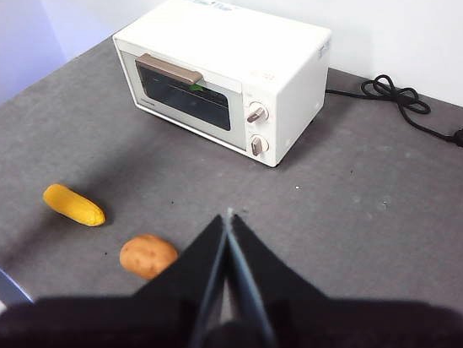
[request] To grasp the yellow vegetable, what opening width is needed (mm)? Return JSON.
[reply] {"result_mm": 42}
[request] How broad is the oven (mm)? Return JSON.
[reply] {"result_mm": 265}
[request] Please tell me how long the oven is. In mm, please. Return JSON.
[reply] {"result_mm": 428}
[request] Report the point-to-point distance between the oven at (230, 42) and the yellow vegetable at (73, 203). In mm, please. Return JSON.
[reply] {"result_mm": 395}
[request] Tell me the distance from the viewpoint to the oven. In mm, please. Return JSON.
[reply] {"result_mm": 677}
